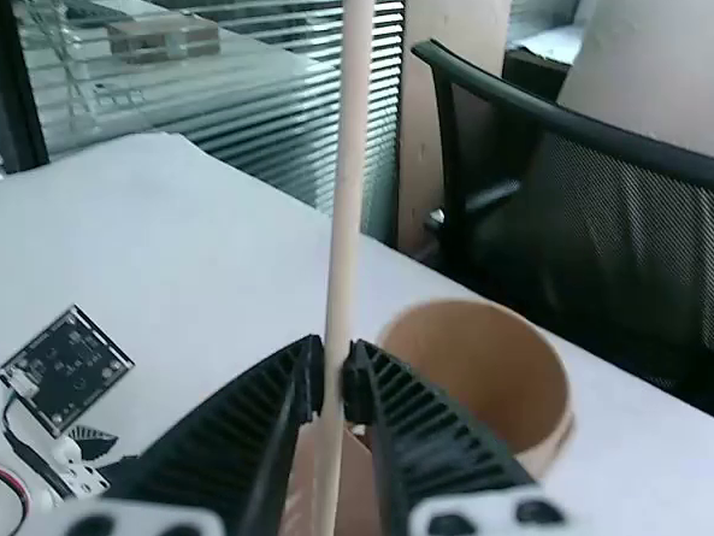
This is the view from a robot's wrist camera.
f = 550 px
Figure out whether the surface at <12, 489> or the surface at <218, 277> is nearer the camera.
The surface at <12, 489>.
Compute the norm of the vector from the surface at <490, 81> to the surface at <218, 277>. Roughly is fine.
37 cm.
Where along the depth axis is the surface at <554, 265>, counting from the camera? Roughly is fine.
70 cm.
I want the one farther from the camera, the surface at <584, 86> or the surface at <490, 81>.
The surface at <584, 86>.
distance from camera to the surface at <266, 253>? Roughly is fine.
57 cm.
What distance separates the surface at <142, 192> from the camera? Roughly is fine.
64 cm.
